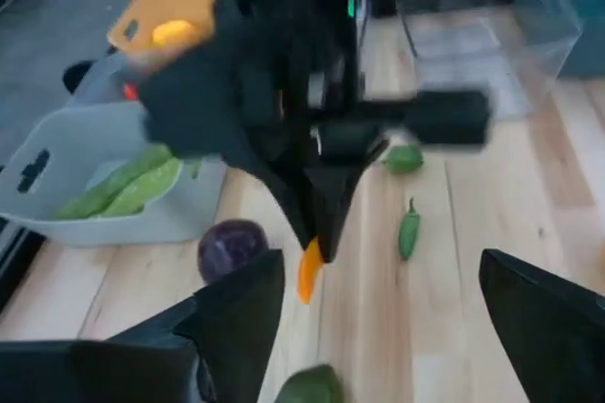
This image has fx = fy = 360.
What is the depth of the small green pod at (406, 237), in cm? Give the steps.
Physical size ≈ 5.6 cm
Endpoints: (403, 260), (413, 203)
Size in the image = √((413 - 403)² + (260 - 203)²) = 58 px
Depth = focal length × physical size / size in the image = 360 × 5.6 / 58 = 34.8 cm
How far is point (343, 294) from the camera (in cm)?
32.1
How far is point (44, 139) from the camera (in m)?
0.39
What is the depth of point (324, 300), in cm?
32.1
